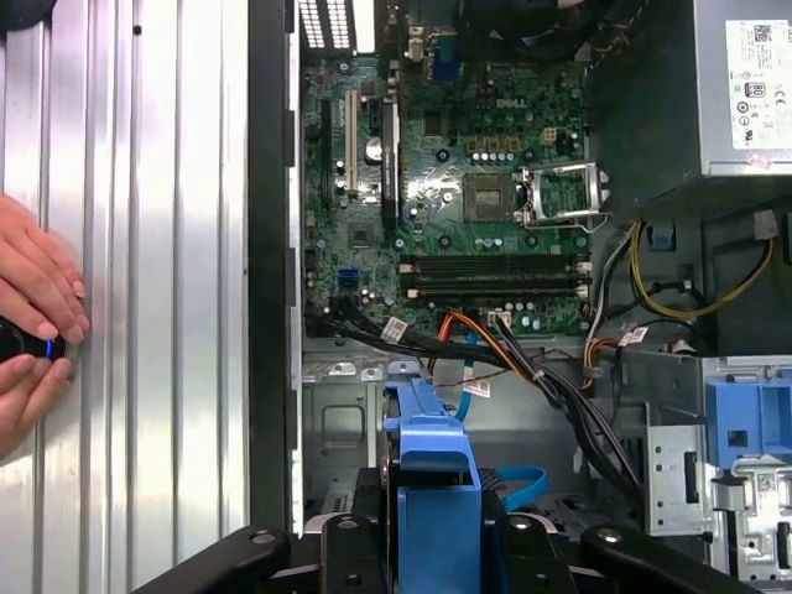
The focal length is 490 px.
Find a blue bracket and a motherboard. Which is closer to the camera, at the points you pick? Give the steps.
Blue bracket: pixel (438, 516), depth ≈ 12.0 cm
Motherboard: pixel (449, 173), depth ≈ 42.5 cm
Depths: 12.0 < 42.5
Closer: blue bracket
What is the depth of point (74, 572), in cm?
41.8
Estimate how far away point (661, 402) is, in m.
0.315
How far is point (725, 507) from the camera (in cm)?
26.9
